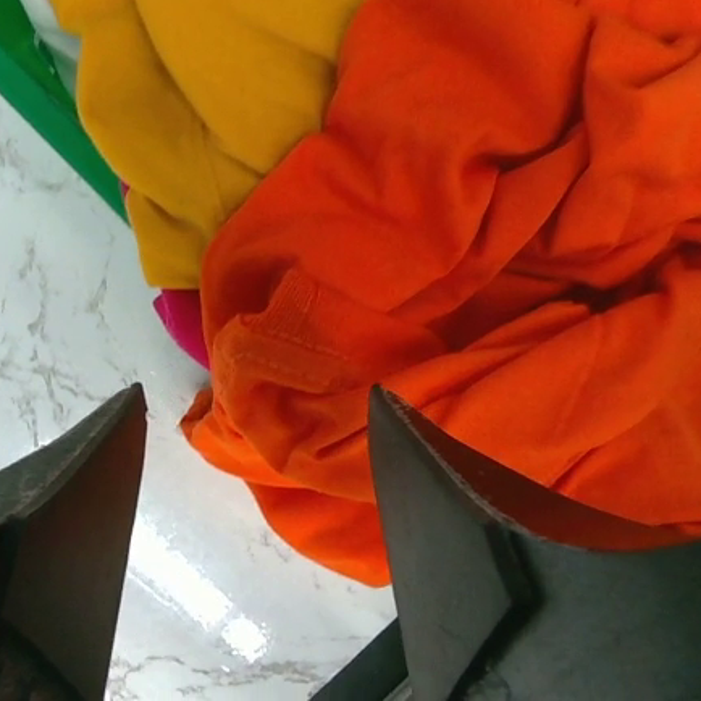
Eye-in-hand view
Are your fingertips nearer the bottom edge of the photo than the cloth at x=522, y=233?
yes
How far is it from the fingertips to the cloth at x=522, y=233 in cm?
9.2
